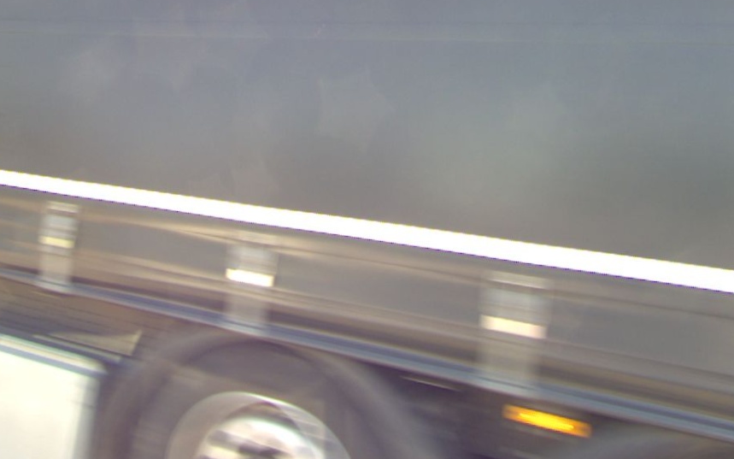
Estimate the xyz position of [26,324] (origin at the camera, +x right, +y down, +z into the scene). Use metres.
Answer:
(-1.51, 0.42, 3.58)

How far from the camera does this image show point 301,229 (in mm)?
2497

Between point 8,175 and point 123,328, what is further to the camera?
point 123,328

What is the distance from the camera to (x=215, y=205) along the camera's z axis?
2.64 m

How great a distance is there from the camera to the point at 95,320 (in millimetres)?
3426

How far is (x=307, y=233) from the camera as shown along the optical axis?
2.50 metres

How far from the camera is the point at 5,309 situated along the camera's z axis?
9.75 feet

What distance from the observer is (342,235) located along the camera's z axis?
244 centimetres

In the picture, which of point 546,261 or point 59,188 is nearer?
point 546,261

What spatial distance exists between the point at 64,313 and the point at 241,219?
130 cm

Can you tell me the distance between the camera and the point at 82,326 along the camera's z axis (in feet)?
11.3

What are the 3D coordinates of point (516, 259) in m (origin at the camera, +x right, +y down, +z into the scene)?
(0.37, 0.07, 2.29)

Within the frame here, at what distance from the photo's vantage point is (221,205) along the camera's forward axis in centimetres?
263

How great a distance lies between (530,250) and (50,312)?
7.09ft

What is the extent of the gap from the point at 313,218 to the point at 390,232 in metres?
0.26

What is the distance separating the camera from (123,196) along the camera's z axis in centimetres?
278

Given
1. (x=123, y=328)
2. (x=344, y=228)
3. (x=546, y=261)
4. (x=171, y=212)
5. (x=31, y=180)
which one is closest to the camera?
(x=546, y=261)

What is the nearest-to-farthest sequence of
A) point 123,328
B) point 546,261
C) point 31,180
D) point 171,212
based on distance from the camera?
point 546,261 → point 171,212 → point 31,180 → point 123,328

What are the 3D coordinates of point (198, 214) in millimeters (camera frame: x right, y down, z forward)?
(-542, -46, 2673)

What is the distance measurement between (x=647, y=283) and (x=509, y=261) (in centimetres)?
31

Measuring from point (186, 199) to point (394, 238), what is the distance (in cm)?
74

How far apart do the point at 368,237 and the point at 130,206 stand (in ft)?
2.86

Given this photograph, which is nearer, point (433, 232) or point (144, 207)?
point (433, 232)
